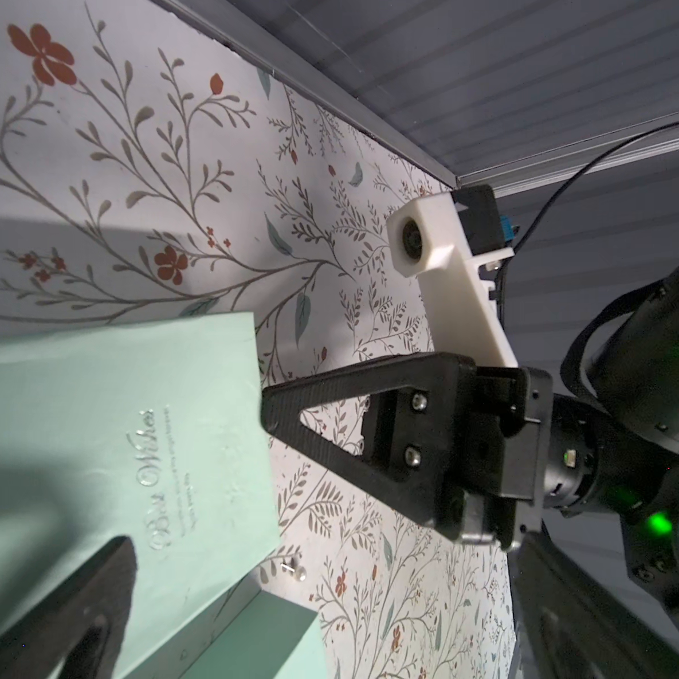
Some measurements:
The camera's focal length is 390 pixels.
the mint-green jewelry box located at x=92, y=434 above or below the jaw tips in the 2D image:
above
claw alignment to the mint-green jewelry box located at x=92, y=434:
left 6.1 cm and up 2.0 cm
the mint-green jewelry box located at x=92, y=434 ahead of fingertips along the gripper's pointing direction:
1.9 cm
